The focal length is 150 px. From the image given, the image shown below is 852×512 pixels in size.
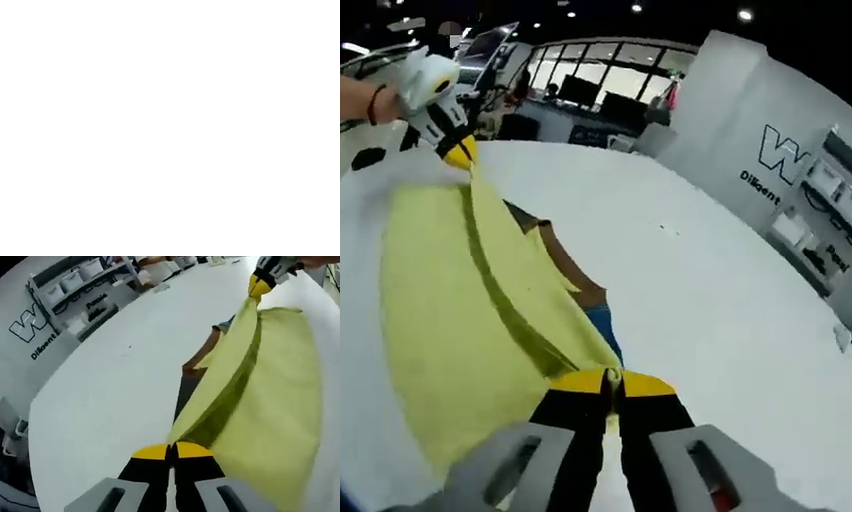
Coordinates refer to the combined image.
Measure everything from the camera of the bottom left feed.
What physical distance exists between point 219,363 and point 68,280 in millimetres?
2240

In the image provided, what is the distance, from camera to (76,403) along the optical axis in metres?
0.327

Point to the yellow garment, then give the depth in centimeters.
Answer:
(270, 398), 14.5 centimeters

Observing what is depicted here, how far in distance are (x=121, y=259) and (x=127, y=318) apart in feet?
7.159

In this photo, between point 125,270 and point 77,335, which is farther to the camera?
point 125,270

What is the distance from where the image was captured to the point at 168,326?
1.286 ft

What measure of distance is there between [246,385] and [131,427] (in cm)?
17.0

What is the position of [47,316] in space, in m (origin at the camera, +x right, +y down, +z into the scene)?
(-1.888, -1.010, 1.516)

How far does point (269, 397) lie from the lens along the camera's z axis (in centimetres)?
14.6

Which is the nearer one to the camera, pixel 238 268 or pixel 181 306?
pixel 181 306

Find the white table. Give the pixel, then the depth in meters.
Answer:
[108,391], 0.300 meters

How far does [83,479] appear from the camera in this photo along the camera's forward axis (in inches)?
6.77

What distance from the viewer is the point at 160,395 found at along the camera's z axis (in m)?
0.232

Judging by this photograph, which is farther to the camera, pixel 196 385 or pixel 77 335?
pixel 77 335

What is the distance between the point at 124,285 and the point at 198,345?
7.623ft

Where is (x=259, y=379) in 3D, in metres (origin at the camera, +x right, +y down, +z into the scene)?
(0.115, -0.005, 0.166)

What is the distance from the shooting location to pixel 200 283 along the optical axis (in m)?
0.621

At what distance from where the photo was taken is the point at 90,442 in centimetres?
22.1

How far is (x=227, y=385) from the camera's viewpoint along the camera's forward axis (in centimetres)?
15.7
